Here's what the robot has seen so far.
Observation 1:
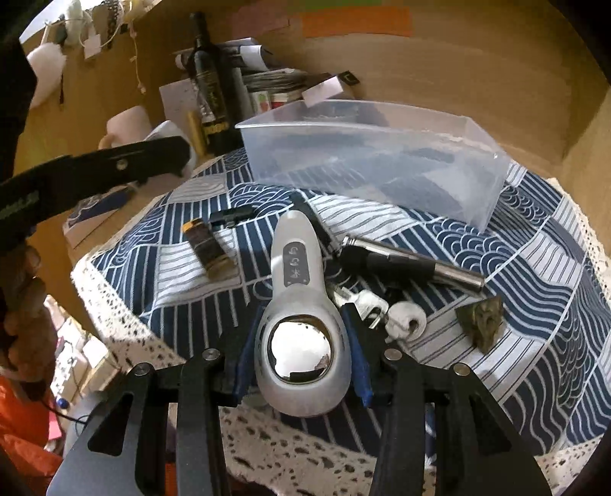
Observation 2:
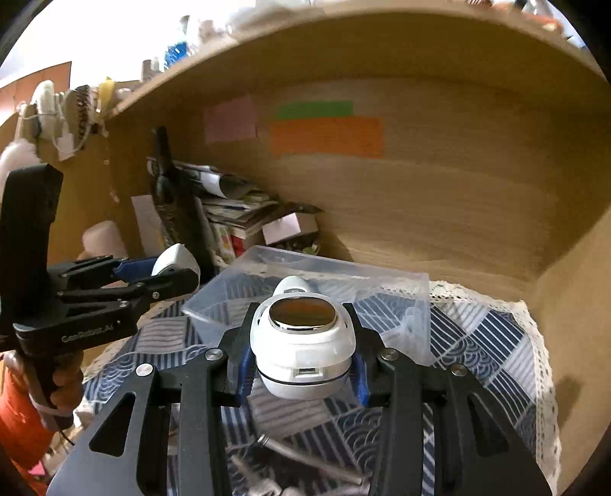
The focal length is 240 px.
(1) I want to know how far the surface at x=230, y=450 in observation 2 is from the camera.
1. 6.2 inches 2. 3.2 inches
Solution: 1
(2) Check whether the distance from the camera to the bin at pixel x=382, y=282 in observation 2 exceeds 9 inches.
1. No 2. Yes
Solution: 2
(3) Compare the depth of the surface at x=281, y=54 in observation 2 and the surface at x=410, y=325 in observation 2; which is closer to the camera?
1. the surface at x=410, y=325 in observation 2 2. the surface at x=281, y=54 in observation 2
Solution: 2
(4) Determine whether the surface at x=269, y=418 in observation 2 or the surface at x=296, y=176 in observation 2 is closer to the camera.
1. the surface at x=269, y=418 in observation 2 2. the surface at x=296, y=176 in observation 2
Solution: 1
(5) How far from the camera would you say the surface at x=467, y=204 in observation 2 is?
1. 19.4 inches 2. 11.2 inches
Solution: 2
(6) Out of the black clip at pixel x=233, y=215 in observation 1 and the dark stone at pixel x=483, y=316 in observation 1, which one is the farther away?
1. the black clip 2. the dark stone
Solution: 1
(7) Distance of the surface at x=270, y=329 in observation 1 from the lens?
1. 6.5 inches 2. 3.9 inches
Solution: 2
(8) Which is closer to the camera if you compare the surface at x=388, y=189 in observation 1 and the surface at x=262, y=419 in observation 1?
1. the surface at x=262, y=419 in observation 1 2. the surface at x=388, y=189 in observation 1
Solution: 1
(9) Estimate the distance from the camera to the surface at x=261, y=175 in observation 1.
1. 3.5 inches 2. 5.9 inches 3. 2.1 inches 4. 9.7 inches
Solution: 4
